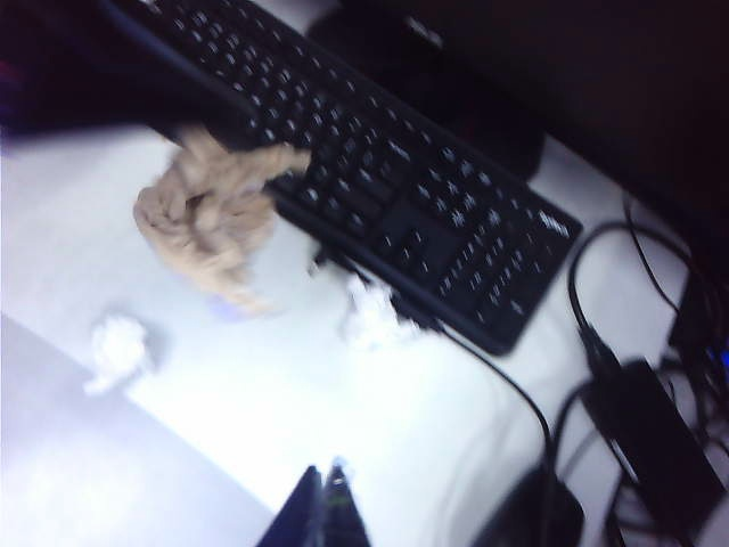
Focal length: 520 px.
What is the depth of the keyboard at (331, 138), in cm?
49.4
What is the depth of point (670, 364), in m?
0.486
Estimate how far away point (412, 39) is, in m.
0.448
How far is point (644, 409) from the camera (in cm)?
42.1
